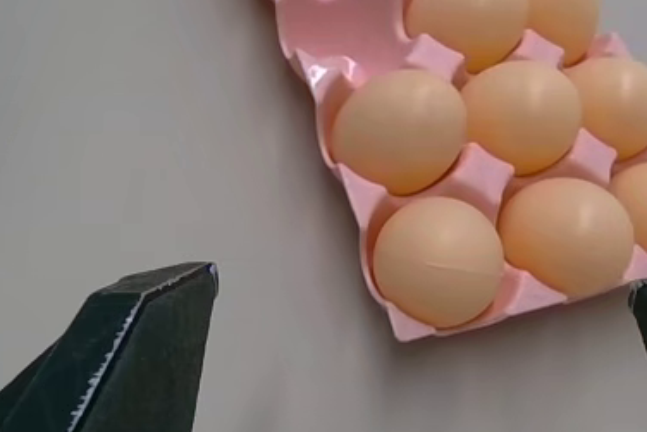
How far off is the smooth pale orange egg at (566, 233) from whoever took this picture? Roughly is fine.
21 centimeters
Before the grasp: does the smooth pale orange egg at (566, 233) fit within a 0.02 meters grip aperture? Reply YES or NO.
NO
